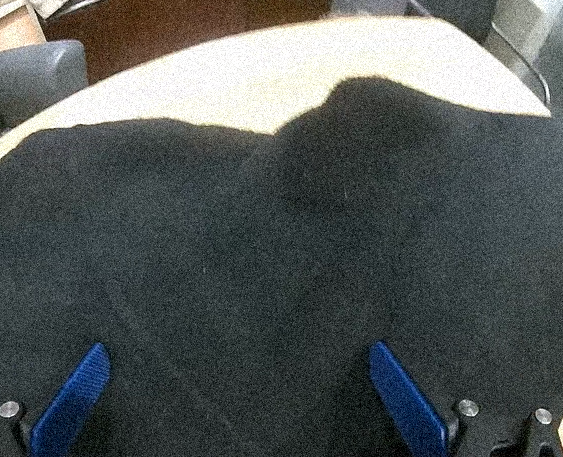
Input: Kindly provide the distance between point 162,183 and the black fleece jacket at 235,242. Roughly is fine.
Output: My estimate is 4cm.
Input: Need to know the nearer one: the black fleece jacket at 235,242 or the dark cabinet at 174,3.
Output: The black fleece jacket, by the look of it.
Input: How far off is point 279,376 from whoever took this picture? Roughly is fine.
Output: Estimated at 10cm.
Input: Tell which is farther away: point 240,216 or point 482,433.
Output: Point 240,216 is more distant.
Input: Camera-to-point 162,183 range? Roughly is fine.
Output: 13cm.
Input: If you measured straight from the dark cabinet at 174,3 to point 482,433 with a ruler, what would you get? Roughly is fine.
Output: About 114cm.
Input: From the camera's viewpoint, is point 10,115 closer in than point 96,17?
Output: yes
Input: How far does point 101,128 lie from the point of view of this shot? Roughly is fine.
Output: It's 13cm away.
